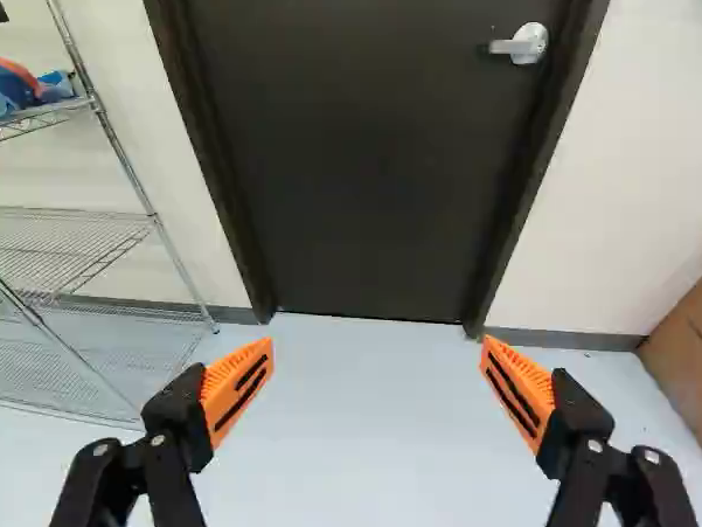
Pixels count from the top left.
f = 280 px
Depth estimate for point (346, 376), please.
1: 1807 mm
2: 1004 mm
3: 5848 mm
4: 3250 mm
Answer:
2
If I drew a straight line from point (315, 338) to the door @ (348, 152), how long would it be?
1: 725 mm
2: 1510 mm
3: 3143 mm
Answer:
1
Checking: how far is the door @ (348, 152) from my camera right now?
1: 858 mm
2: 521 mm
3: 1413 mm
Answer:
1
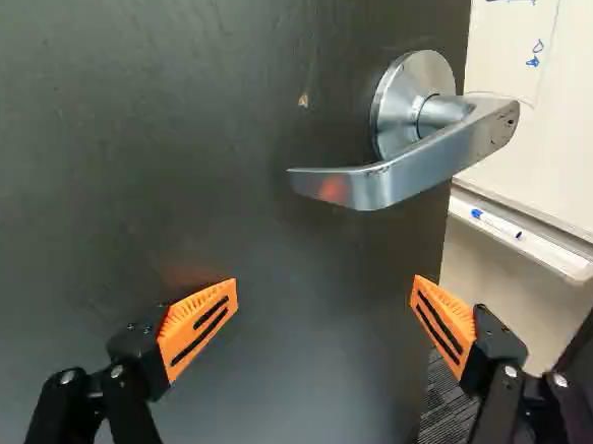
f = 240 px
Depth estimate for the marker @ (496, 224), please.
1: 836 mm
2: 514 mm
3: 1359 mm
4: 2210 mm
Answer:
2
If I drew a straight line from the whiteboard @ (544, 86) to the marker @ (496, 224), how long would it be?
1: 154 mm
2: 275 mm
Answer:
2
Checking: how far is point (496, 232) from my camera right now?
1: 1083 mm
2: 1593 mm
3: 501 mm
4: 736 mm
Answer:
3
